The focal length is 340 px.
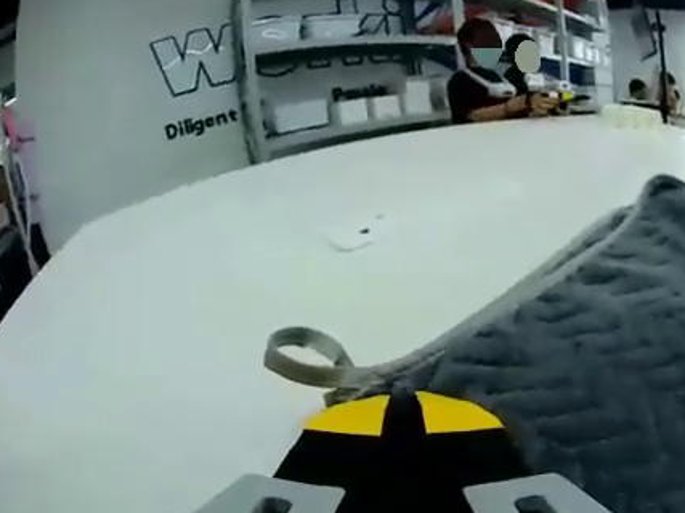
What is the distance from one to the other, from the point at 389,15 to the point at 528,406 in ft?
10.128

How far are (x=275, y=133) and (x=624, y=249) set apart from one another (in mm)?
2211

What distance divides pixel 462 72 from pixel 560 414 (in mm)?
1670

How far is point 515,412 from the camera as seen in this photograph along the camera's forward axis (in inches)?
3.94

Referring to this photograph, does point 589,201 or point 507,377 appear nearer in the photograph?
point 507,377

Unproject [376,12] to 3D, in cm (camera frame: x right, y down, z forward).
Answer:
(19.3, -202.6, 230.1)

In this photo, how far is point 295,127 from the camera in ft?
7.022

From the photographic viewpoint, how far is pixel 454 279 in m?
0.218

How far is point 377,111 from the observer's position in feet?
7.470

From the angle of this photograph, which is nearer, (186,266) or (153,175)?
(186,266)

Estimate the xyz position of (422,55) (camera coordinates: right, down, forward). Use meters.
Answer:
(0.638, -1.760, 2.546)

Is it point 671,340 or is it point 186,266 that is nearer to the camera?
point 671,340

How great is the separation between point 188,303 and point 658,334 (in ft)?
0.993

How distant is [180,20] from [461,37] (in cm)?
187.4

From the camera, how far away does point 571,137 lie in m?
0.701

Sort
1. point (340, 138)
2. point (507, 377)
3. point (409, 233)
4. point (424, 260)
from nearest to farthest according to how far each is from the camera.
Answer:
1. point (507, 377)
2. point (424, 260)
3. point (409, 233)
4. point (340, 138)

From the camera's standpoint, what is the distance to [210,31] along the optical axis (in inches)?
74.39

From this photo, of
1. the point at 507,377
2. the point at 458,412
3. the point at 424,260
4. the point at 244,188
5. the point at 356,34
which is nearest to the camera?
the point at 458,412

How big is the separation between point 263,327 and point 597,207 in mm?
339

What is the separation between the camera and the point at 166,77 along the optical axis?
6.180 feet

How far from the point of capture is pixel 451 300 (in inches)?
7.82

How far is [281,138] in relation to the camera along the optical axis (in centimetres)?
201.0

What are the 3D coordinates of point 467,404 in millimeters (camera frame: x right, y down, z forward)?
(38, 48, 96)
